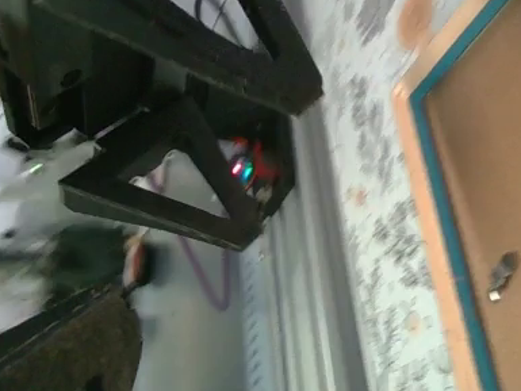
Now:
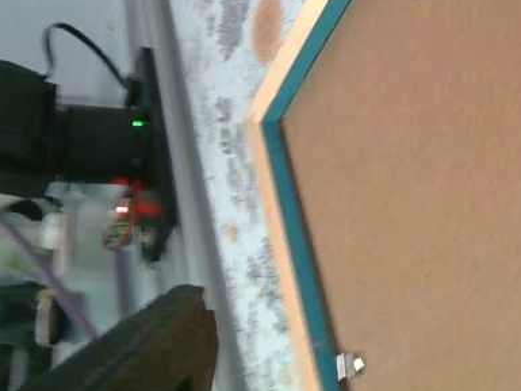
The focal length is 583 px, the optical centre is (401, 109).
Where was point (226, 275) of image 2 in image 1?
[349, 234]
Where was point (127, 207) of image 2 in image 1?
[244, 166]
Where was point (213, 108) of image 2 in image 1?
[345, 86]
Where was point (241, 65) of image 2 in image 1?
[383, 49]
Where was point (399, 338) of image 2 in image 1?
out of view
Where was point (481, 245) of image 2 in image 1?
out of view
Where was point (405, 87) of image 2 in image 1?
out of view
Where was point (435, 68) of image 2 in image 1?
out of view
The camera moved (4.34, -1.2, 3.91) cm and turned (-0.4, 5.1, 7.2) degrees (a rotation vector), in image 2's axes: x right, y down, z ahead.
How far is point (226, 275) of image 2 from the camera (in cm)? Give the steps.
Match in image 1: (349, 234)
Lens distortion: small
With the camera's turn undone = (349, 234) rotated by (0.4, -5.1, -7.2) degrees = (312, 240)
Parallax in x = 312 − 226 = 86 px
Pixels from centre = 312 − 401 = -89 px
Depth = (focal length × move right − pixels from centre × move ahead) / parallax = (583 × 4.34 − (-89) × 3.91) / 86 = (2530.22 − (-347.99)) / 86 = 2878.21 / 86 = 33.5 cm
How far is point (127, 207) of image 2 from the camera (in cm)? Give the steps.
Match in image 1: (244, 166)
Lens distortion: small
With the camera's turn undone = (244, 166) rotated by (0.4, -5.1, -7.2) degrees = (196, 187)
Parallax in x = 196 − 127 = 69 px
Pixels from centre = 196 − 401 = -205 px
Depth = (focal length × move right − pixels from centre × move ahead) / parallax = (583 × 4.34 − (-205) × 3.91) / 69 = (2530.22 − (-801.55)) / 69 = 3331.77 / 69 = 48.3 cm
